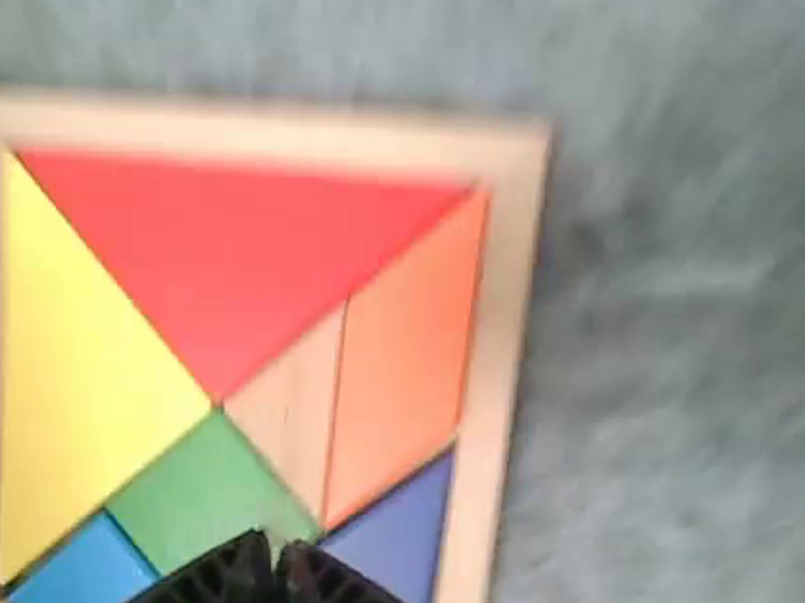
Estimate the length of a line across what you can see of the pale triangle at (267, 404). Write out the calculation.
Physical size: about 2.4 cm
Edges: (228, 400), (333, 412)
Size in pixels = sqrt((333 - 228)^2 + (412 - 400)^2) = 106 px
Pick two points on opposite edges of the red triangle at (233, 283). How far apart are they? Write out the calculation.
Physical size: about 5.0 cm
Edges: (224, 397), (243, 167)
Size in pixels = sqrt((243 - 224)^2 + (397 - 167)^2) = 231 px
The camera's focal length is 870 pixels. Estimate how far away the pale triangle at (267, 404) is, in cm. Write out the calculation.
Distance from the camera = focal length * physical size / size in pixels = 870 * 2.4 / 106 = 19.7 cm
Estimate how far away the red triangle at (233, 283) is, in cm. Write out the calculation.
Distance from the camera = focal length * physical size / size in pixels = 870 * 5.0 / 231 = 18.8 cm
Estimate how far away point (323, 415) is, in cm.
19.1
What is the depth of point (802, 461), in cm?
17.3
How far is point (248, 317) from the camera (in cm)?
19.1
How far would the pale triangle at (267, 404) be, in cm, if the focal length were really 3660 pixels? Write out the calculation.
Distance from the camera = focal length * physical size / size in pixels = 3660 * 2.4 / 106 = 82.9 cm
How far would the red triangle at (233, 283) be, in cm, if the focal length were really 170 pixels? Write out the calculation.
Distance from the camera = focal length * physical size / size in pixels = 170 * 5.0 / 231 = 3.7 cm
